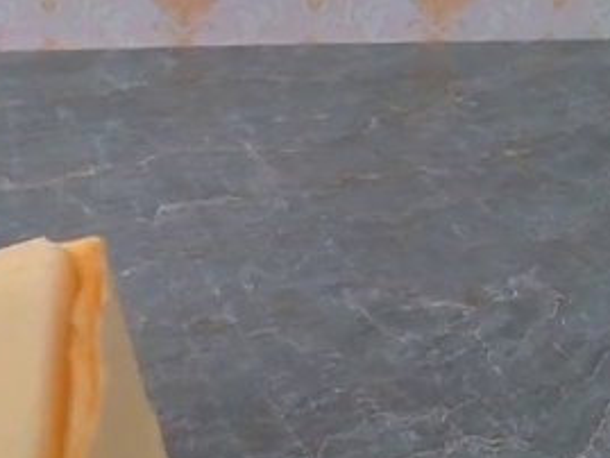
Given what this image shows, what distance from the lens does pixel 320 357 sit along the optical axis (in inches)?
11.95

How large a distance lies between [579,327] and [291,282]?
0.346 ft

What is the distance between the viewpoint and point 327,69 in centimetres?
48.0

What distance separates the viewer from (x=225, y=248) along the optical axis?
0.346 meters

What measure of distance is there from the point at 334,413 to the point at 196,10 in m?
0.275

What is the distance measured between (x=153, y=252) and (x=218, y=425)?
0.089 m

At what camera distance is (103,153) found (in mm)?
392

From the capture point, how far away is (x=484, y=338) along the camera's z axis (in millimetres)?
321

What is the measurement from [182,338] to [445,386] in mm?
90

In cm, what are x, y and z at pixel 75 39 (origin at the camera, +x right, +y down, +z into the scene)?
(-12.4, -10.2, 47.4)

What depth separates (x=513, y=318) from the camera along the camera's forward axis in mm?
332

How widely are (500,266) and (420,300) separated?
4.2cm

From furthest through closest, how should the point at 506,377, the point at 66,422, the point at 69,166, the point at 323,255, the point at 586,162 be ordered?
the point at 586,162, the point at 69,166, the point at 323,255, the point at 506,377, the point at 66,422

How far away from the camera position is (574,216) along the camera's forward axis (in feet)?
1.286

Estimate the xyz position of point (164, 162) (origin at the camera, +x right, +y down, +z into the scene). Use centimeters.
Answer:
(-6.3, -2.9, 39.0)

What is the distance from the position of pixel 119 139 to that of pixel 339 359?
16.2 cm

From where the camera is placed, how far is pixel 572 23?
54.3cm

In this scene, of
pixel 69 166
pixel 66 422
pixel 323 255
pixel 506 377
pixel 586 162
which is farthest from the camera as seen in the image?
pixel 586 162

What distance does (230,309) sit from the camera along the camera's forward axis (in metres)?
0.318

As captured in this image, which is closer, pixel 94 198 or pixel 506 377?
pixel 506 377

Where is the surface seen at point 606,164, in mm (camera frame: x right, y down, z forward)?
(138, -29, 431)

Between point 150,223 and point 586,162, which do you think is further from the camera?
point 586,162
